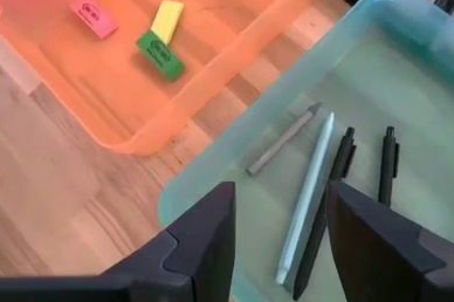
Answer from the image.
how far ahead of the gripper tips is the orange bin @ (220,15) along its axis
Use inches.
Close to 11.4 in.
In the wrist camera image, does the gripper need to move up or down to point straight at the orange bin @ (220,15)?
Up.
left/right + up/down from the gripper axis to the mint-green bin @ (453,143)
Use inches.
Move the gripper 6.4 in right and 2.6 in down.
